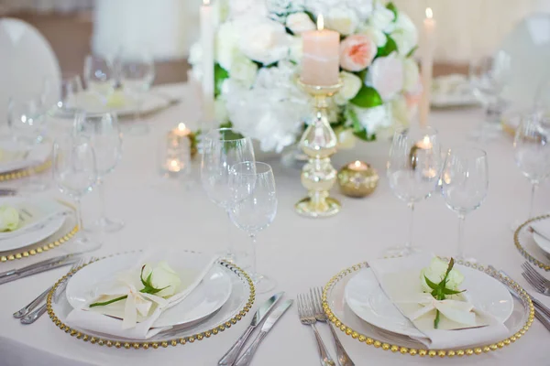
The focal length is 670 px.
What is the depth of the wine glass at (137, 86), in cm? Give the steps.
Edges: (133, 48), (143, 134)
True size ≈ 29.1 cm
Apparent size = √((143 − 133)² + (134 − 48)²) = 87 px
Depth = focal length × true size ÷ apparent size = 670 × 29.1 ÷ 87 = 224.1 cm
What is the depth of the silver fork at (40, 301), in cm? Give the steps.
Edges: (14, 317), (84, 259)
True size ≈ 15.6 cm
Apparent size = √((84 − 14)² + (317 − 259)²) = 91 px
Depth = focal length × true size ÷ apparent size = 670 × 15.6 ÷ 91 = 114.9 cm
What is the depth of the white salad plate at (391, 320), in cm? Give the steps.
Edges: (344, 299), (513, 311)
True size ≈ 28.1 cm
Apparent size = √((513 − 344)² + (311 − 299)²) = 169 px
Depth = focal length × true size ÷ apparent size = 670 × 28.1 ÷ 169 = 111.4 cm
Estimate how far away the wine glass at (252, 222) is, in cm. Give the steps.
Edges: (260, 161), (258, 293)
True size ≈ 23.1 cm
Apparent size = √((260 − 258)² + (293 − 161)²) = 132 px
Depth = focal length × true size ÷ apparent size = 670 × 23.1 ÷ 132 = 117.3 cm
